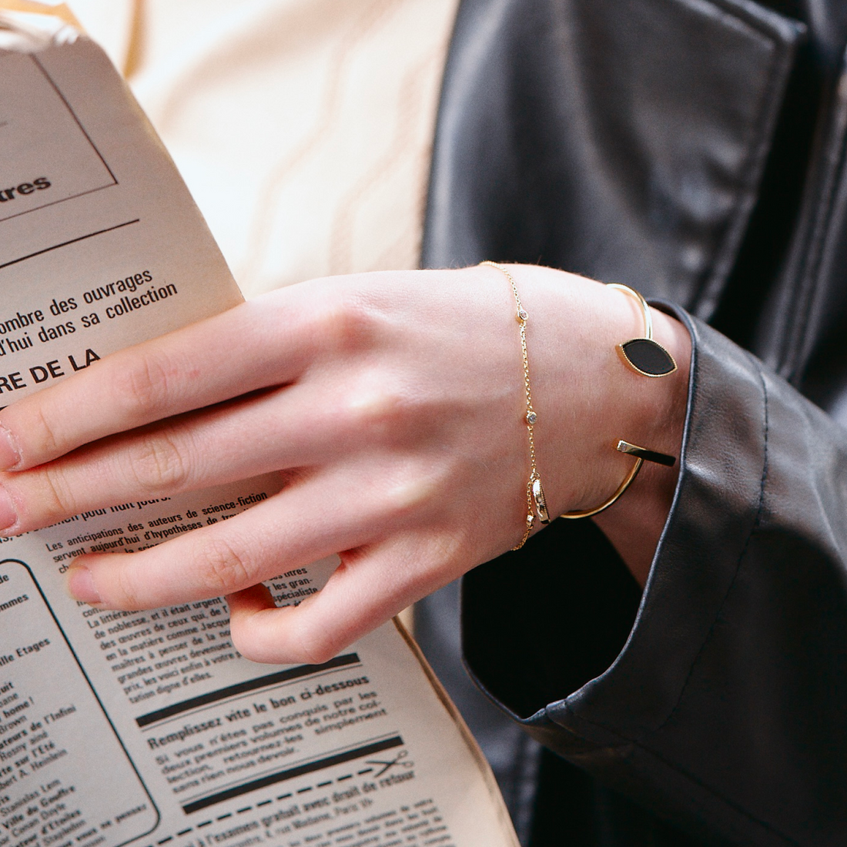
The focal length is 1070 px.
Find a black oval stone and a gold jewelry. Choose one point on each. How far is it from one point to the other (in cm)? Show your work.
Black oval stone: pixel (648, 356), depth ≈ 25.1 cm
Gold jewelry: pixel (527, 420), depth ≈ 23.4 cm
Gap across the image ≈ 3.3 cm
Depth gap = 25.1 − 23.4 = 1.7 cm
Total distance = √(gap across the image² + depth gap²) = √(3.3² + 1.7²) = 3.7 cm
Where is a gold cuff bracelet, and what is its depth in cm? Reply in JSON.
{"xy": [642, 365], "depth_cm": 25.0}
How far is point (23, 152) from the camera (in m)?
0.188
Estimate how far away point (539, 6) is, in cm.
32.6
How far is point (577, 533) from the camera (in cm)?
29.6
